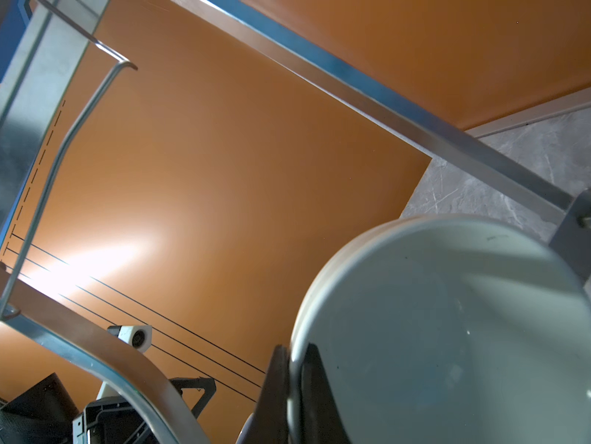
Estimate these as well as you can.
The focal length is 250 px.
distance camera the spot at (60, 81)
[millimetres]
Its depth is about 124 millimeters.
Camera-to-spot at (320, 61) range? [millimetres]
Maybe 131 millimeters.
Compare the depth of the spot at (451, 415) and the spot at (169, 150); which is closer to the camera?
The spot at (451, 415) is the nearer one.
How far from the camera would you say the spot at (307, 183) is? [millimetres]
Looks like 554 millimeters.
